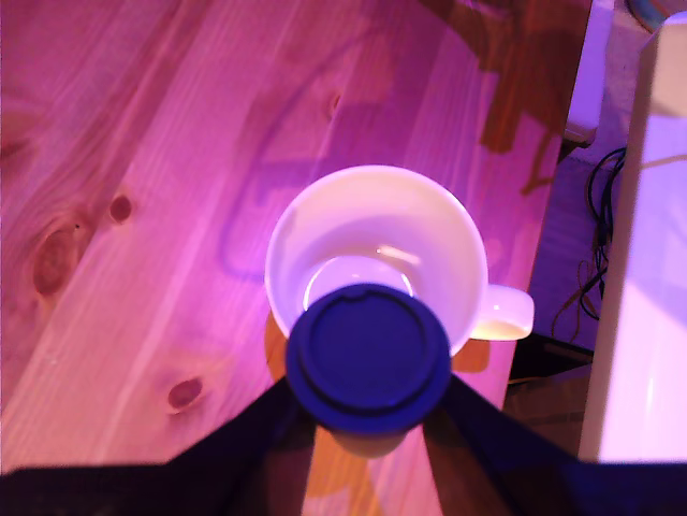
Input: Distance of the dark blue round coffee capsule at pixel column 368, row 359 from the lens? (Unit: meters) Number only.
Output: 0.086
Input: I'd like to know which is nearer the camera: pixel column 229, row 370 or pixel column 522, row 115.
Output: pixel column 229, row 370
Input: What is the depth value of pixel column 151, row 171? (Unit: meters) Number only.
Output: 0.266
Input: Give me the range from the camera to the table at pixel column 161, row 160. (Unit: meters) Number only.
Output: 0.268
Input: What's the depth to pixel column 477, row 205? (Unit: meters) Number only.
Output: 0.277
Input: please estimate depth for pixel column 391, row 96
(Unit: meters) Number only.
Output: 0.292
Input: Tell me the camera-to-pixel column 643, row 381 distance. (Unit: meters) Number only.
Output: 0.250
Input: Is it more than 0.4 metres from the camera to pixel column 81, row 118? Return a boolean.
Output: false
